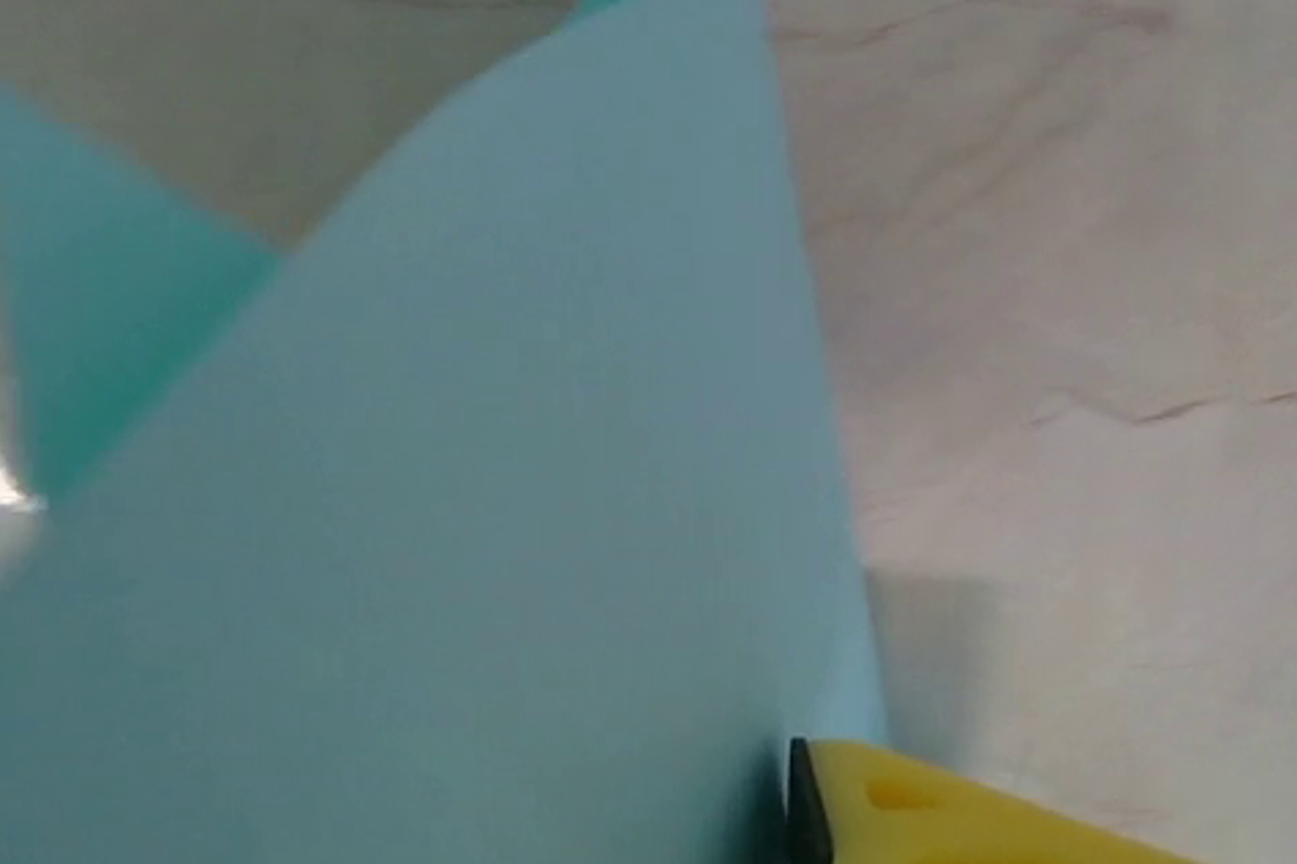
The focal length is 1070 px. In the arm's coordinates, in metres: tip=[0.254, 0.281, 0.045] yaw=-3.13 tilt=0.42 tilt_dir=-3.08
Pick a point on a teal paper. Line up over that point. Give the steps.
Teal paper: at (374, 710)
Where the gripper would land: (639, 625)
Gap right in the image ~ -0.028 m
Gap up in the image ~ 0.002 m
Image right, in the arm's axes = (cos(yaw), sin(yaw)) = (cos(-3.13), sin(-3.13)) = (-1.000, -0.012)
Image up, in the arm's axes = (-sin(yaw), cos(yaw)) = (0.012, -1.000)
Move = gap right * image right + gap up * image up = -0.028 * (-1.000, -0.012) + 0.002 * (0.012, -1.000) = (0.028, -0.002) m
Goal = tip + move = (0.254, 0.281) + (0.028, -0.002) = (0.282, 0.279) m
Distance to move = sqrt(0.028**2 + (-0.002)**2) = 0.028 m
Lined up before the move (within 0.02 m)? 0.028 >= 0.02, so no
